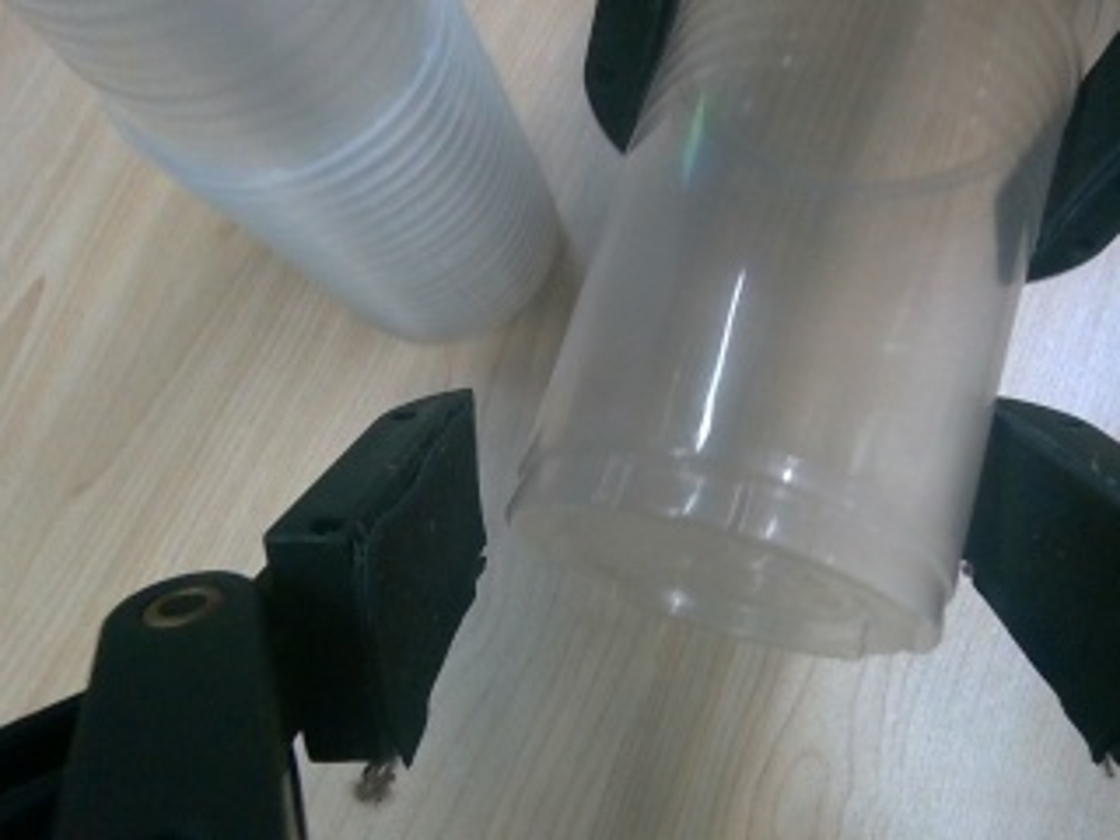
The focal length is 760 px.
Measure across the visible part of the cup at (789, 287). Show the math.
Real size ≈ 5.2 cm
Edges: (604, 242), (1005, 341)
Apparent size = √((1005 - 604)² + (341 - 242)²) = 413 px
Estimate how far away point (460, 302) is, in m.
0.204
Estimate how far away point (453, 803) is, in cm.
19.8
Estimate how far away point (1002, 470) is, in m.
0.091
